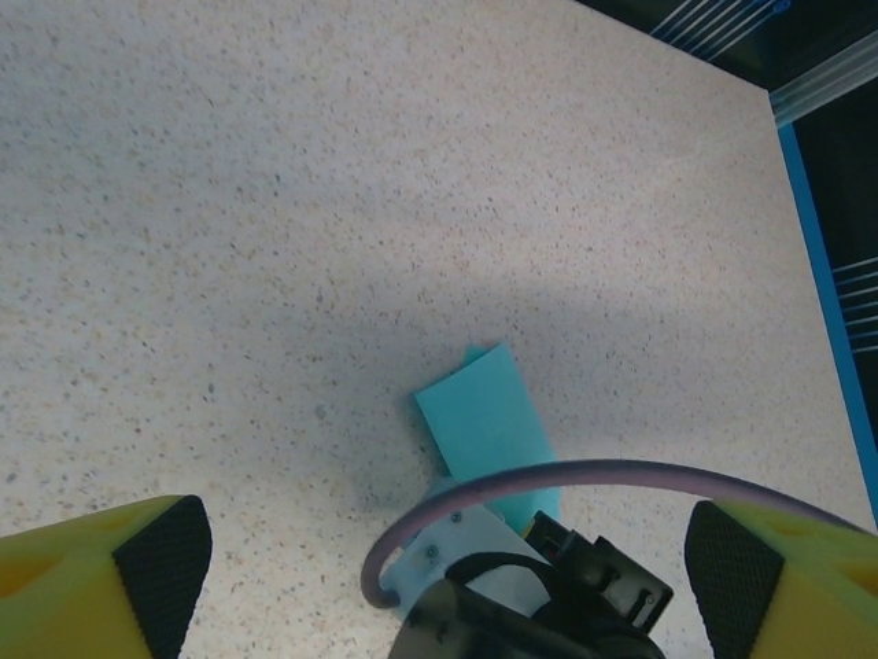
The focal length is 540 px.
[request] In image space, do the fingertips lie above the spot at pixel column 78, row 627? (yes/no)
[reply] yes
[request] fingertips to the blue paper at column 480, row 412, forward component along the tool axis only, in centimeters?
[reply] 24.4
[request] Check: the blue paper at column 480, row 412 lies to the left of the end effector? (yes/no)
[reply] no
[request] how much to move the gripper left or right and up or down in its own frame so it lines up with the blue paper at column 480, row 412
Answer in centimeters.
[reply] 2.4 right, 15.2 down
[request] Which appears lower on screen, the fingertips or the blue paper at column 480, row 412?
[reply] the fingertips
